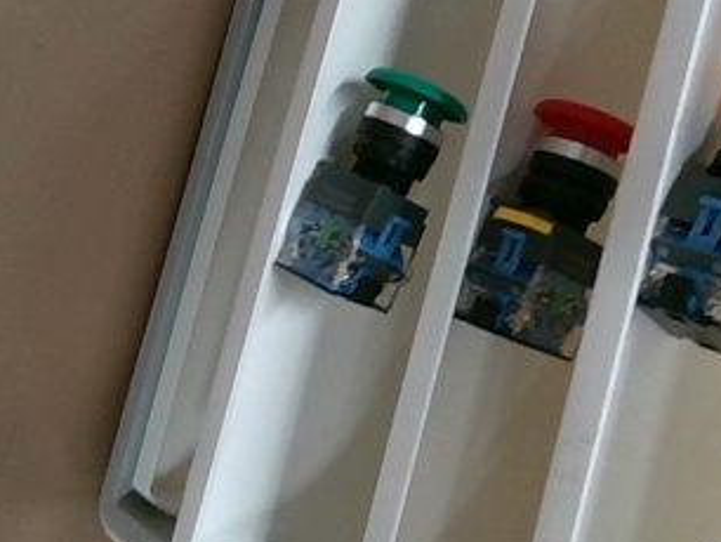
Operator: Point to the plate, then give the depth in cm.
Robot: I can't find the plate in this picture.
Operator: So how far is the spot at x=326, y=62 from the spot at x=507, y=149? Tell me briefly.
Robot: Somewhere around 7.3 cm.
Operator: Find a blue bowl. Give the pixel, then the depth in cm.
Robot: I can't find the blue bowl in this picture.
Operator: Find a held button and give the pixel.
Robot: I can't find the held button in this picture.
Operator: the spot at x=719, y=316 vs the red-capped button, which is further away
Tell me briefly.
Robot: That's the red-capped button.
